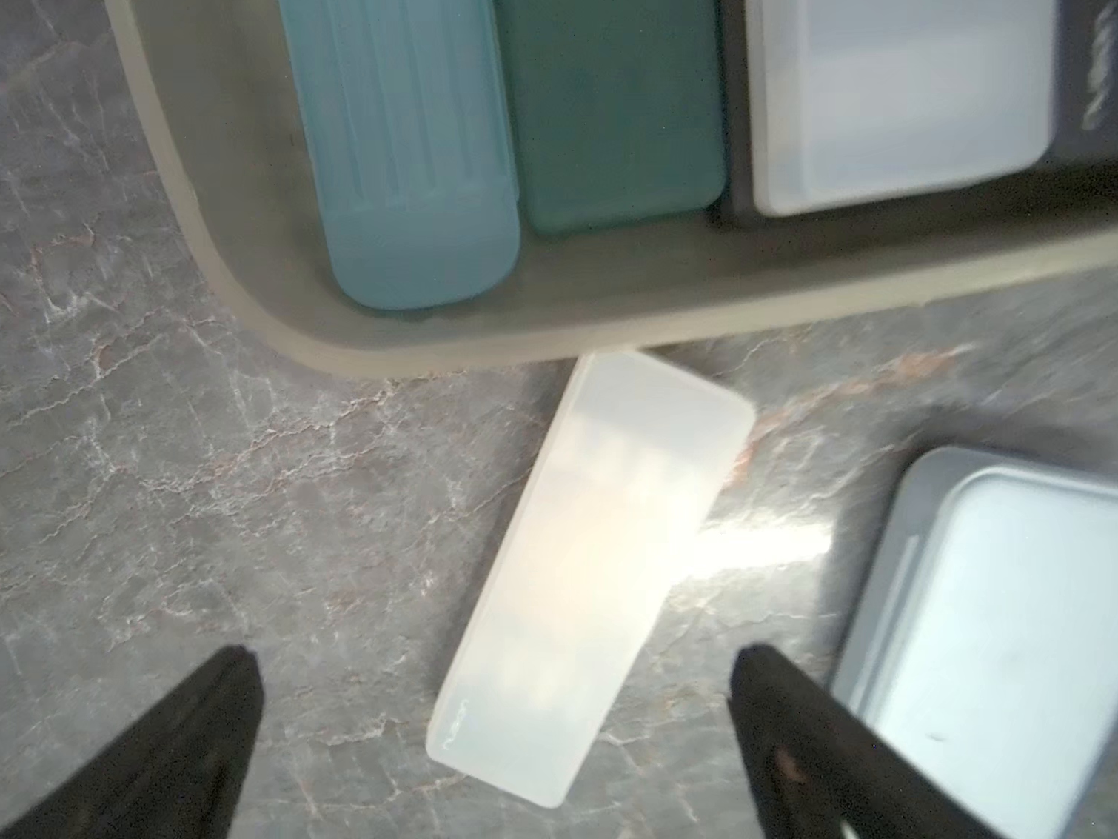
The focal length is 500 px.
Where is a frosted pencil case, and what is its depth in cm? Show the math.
Location: (586, 580)
Opposite edges: (502, 541), (661, 608)
Span in the image = √((661 - 502)² + (608 - 541)²) = 173 px
Real span ≈ 7.1 cm
Depth = focal length · real span / span in the image = 500 · 7.1 / 173 = 20.5 cm
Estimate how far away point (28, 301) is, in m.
0.23
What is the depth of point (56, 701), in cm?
27.7
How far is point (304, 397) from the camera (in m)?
0.23
